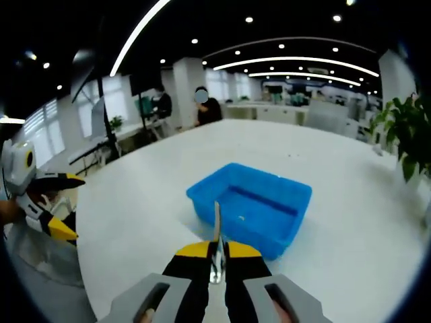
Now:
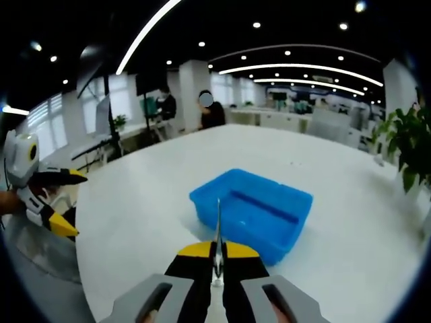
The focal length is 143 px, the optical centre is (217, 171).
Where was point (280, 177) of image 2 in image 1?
[278, 170]
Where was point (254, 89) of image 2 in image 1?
[249, 84]
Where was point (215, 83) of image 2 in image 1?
[210, 79]
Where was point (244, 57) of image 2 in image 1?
[238, 52]
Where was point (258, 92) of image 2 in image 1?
[254, 86]
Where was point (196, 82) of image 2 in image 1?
[191, 79]
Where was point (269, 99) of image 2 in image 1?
[264, 92]
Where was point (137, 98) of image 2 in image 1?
[132, 98]
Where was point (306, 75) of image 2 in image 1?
[301, 68]
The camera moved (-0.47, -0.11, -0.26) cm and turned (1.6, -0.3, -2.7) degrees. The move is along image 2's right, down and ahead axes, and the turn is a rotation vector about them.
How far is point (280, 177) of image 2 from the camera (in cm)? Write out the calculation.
Same point in image 1: (278, 170)
Lens distortion: too large to triangulate
Depth by eye: about 35.5 cm
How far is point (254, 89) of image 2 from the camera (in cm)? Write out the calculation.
Same point in image 1: (249, 84)
Lens distortion: too large to triangulate
Depth by eye: about 477.3 cm
